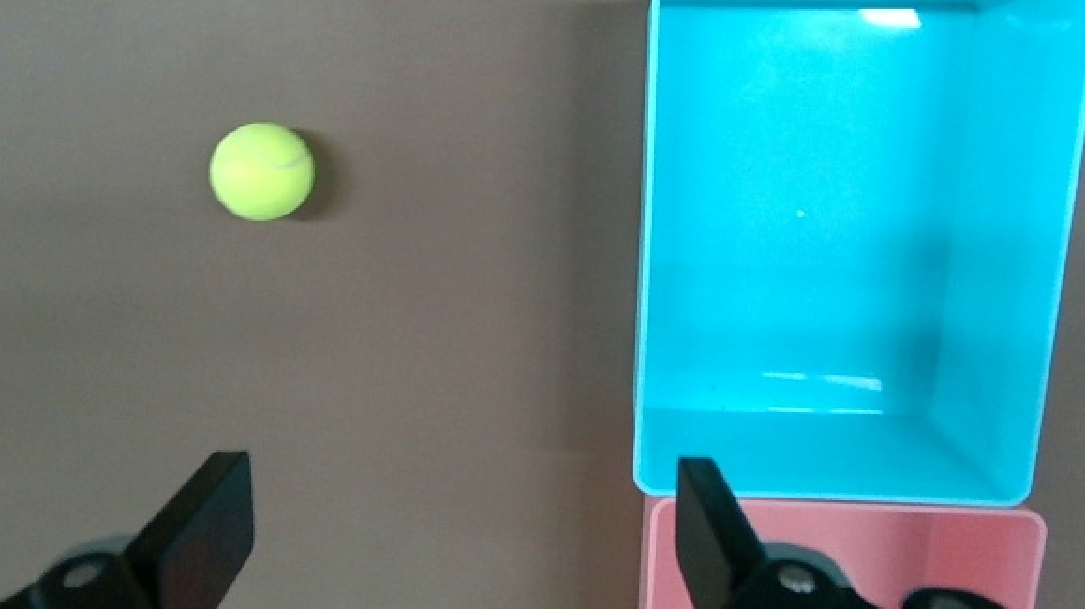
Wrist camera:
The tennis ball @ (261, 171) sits 18.8 in from the camera.
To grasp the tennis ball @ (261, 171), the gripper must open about 2.7 in.
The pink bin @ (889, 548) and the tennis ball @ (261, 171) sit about 21.4 in from each other.
